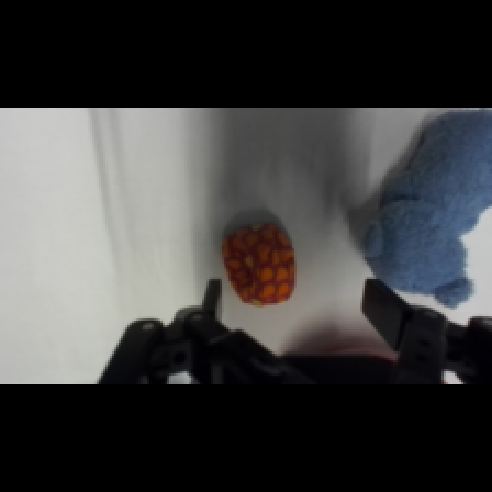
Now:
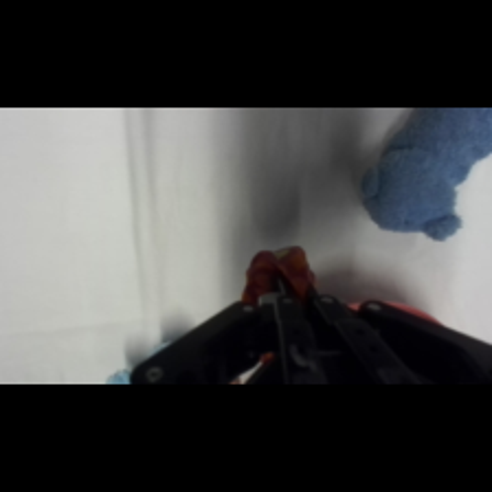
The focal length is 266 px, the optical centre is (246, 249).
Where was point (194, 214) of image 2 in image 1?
[176, 265]
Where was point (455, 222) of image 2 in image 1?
[468, 289]
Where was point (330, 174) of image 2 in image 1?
[326, 219]
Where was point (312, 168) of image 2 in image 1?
[306, 212]
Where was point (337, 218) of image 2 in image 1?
[334, 265]
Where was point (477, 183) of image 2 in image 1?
[481, 224]
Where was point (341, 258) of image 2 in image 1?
[339, 305]
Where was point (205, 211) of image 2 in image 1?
[189, 263]
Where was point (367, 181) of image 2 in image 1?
[370, 240]
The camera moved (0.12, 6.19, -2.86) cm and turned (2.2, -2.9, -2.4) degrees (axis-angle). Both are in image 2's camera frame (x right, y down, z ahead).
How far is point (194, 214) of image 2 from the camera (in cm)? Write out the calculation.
Same point in image 1: (176, 265)
Lens distortion: small
With the camera's turn undone = (176, 265) rotated by (-2.2, 2.9, 2.4) degrees = (189, 272)
Parallax in y = 272 - 214 = 58 px
Pixels from centre = 272 - 249 = 23 px
Depth = (focal length × move down - pixels from centre × move ahead) / parallax = (266 × 6.19 - 23 × (-2.86)) / 58 = (1646.54 - (-65.78)) / 58 = 1712.32 / 58 = 29.5 cm
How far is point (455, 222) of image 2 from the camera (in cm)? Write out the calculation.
Same point in image 1: (468, 289)
Lens distortion: small
With the camera's turn undone = (468, 289) rotated by (-2.2, 2.9, 2.4) degrees = (491, 312)
Parallax in y = 312 - 222 = 90 px
Pixels from centre = 312 - 249 = 63 px
Depth = (focal length × move down - pixels from centre × move ahead) / parallax = (266 × 6.19 - 63 × (-2.86)) / 90 = (1646.54 - (-180.18)) / 90 = 1826.72 / 90 = 20.3 cm
